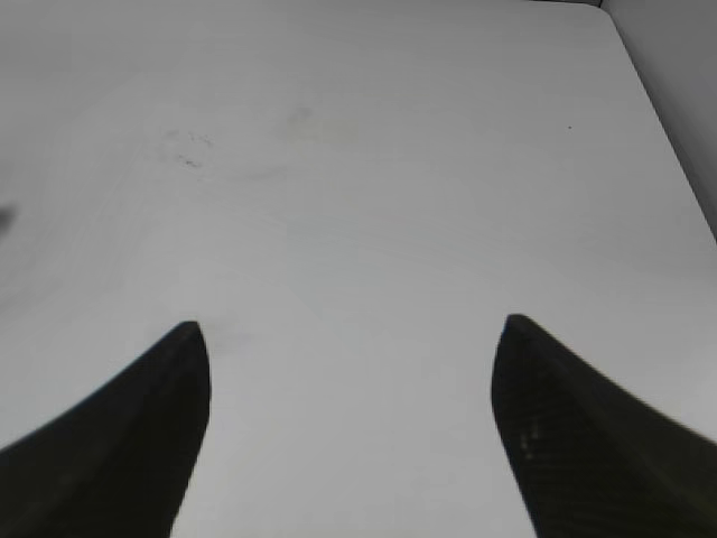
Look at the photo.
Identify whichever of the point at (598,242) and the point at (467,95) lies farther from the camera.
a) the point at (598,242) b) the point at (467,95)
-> b
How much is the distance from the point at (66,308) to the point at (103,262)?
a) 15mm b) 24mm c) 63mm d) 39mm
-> d
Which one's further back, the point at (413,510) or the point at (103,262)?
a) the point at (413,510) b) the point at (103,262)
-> b
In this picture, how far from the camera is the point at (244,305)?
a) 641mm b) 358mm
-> b
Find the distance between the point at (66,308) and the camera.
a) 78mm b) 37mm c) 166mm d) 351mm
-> d
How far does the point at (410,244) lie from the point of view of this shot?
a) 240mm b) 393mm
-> b
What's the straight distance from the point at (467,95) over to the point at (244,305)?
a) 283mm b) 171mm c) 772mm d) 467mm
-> a
